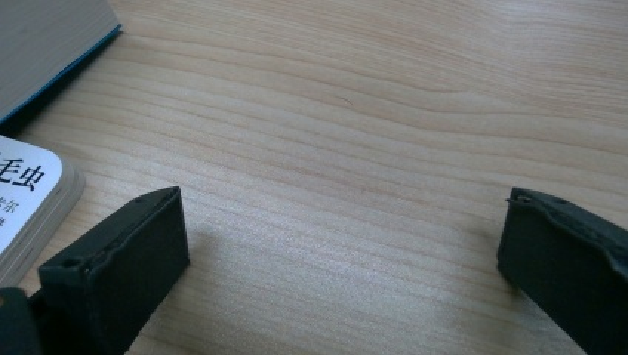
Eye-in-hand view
**Question:** How far away does the small white book @ (30, 200) sit from the point where this was shot?
**Answer:** ~9.2cm

**Question:** Report the depth value at the surface at (394, 56).
**Answer:** ~13.1cm

**Question:** depth of the surface at (105, 59)
**Answer:** ~13.2cm

**Question:** Estimate the true distance between the surface at (394, 56) and the small white book @ (30, 200).
**Answer:** ~13.3cm

